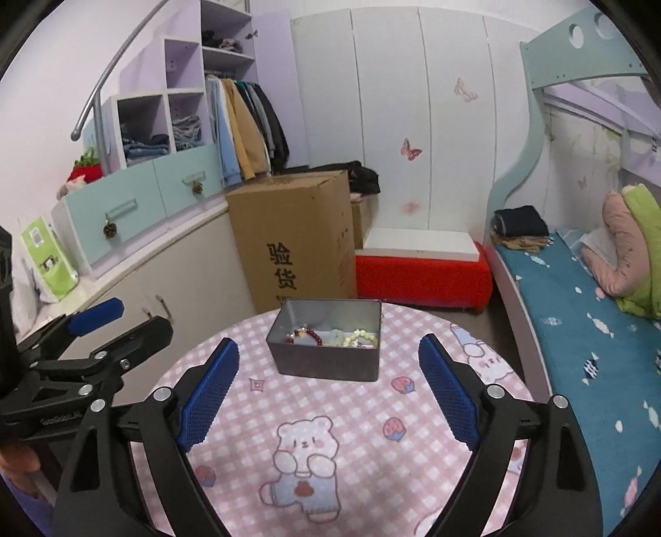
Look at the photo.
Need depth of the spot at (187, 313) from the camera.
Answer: 87.0 cm.
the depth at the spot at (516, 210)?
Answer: 112.6 cm.
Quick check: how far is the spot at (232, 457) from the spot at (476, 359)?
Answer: 35.5 cm.
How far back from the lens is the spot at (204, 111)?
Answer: 92.3 cm.
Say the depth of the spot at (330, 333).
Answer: 40.0 cm.
